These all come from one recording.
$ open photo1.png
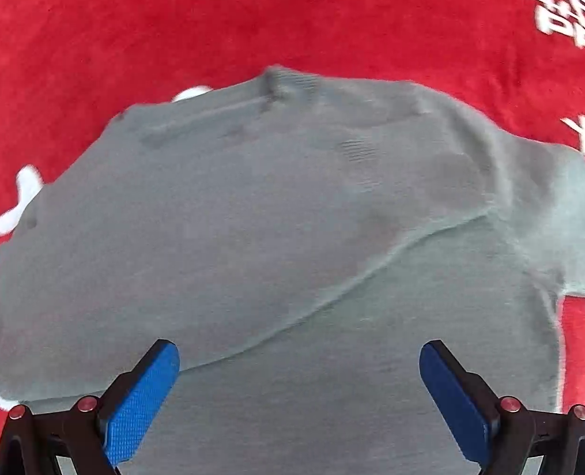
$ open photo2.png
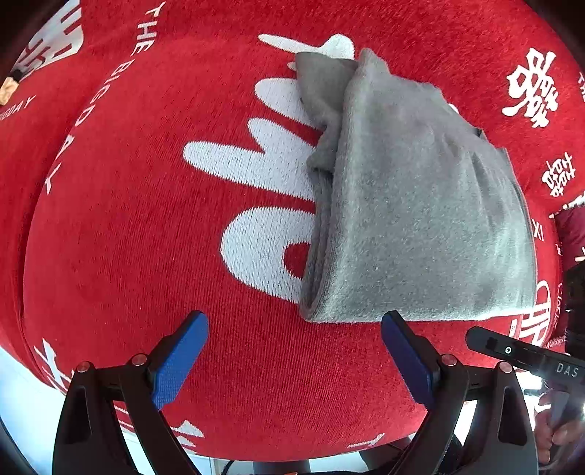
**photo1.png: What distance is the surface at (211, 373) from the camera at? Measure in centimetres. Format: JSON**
{"result_cm": 17.8}

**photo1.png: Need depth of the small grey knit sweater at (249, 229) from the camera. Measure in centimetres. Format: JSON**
{"result_cm": 20.9}

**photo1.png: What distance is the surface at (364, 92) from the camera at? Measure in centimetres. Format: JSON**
{"result_cm": 24.7}

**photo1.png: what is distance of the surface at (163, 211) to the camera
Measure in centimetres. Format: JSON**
{"result_cm": 21.9}

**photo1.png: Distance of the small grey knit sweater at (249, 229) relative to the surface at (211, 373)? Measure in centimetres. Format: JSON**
{"result_cm": 10.5}

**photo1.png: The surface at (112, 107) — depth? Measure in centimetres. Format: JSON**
{"result_cm": 23.4}

